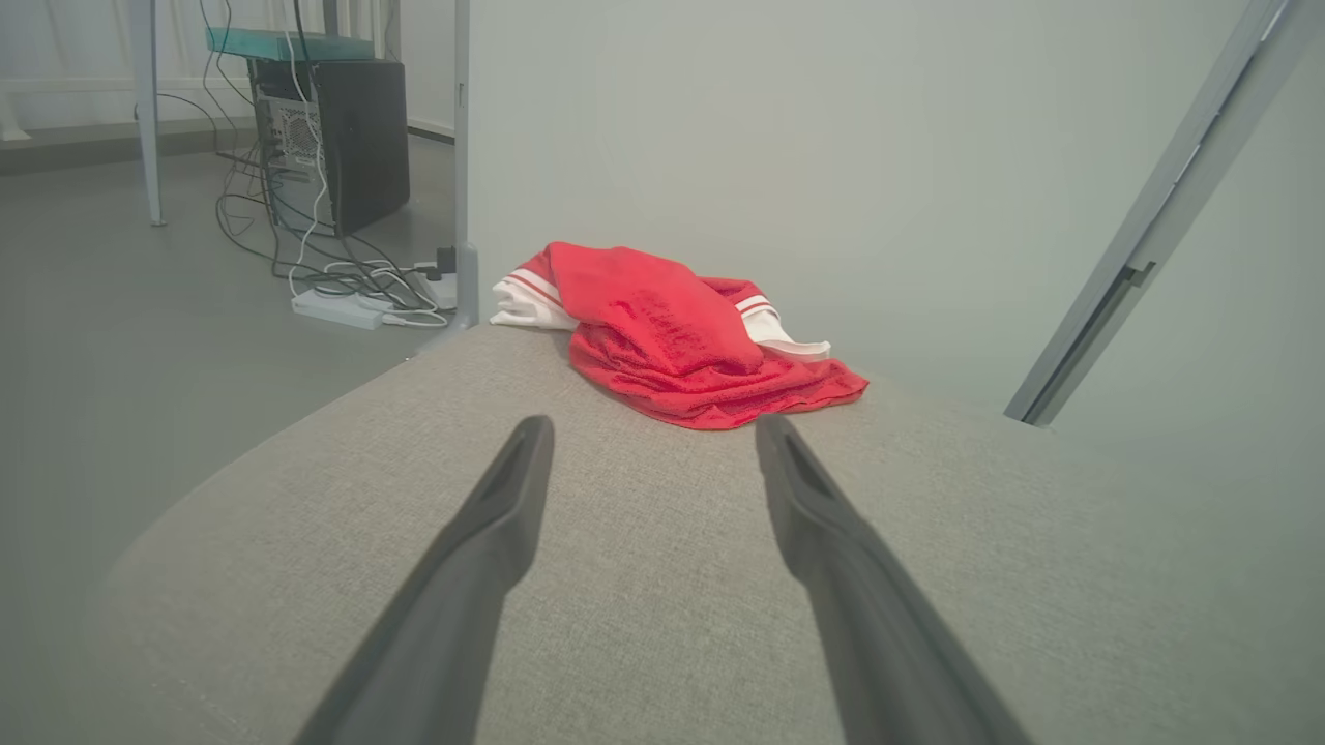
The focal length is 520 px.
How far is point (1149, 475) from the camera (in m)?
0.413
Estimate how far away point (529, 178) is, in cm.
86.4
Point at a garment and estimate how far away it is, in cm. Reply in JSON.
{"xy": [683, 345], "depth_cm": 37.4}
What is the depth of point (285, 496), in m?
0.264
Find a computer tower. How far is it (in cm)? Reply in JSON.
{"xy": [347, 125], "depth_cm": 139.2}
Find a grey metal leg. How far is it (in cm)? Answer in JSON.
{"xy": [149, 55], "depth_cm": 111.1}
